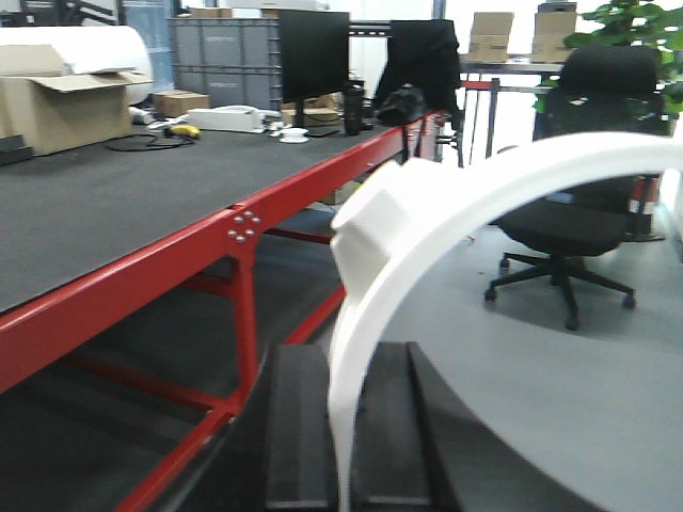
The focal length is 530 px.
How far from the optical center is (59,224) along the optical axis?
1192 millimetres

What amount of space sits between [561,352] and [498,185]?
2077 mm

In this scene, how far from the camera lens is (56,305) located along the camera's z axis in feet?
2.81

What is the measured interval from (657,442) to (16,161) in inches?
83.64

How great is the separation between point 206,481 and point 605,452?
5.657ft

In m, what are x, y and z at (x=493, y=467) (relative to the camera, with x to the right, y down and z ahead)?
(0.021, 0.031, 0.071)

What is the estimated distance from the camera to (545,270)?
230.1 centimetres

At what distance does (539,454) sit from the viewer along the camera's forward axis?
4.934ft

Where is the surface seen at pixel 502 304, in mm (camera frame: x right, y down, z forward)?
(704, 288, 2294)

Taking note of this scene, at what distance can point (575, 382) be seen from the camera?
1.80 metres

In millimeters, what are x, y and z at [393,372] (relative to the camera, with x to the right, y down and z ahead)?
(10, 26, 102)

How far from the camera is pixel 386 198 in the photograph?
0.10 m

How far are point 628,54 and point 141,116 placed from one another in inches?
79.77

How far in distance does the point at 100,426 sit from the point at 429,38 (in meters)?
1.99

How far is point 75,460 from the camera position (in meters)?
1.51

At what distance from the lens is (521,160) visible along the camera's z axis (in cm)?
9.0

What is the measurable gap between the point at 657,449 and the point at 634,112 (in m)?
1.35

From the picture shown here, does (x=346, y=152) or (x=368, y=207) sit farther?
(x=346, y=152)

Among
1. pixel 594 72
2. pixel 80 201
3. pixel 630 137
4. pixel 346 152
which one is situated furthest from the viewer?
pixel 594 72

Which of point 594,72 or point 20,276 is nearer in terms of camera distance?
point 20,276

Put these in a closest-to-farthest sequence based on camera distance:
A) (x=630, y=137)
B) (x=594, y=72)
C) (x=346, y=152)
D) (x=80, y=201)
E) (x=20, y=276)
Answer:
(x=630, y=137) < (x=20, y=276) < (x=80, y=201) < (x=346, y=152) < (x=594, y=72)

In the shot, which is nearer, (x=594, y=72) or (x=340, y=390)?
(x=340, y=390)

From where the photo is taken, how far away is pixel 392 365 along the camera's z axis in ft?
0.34
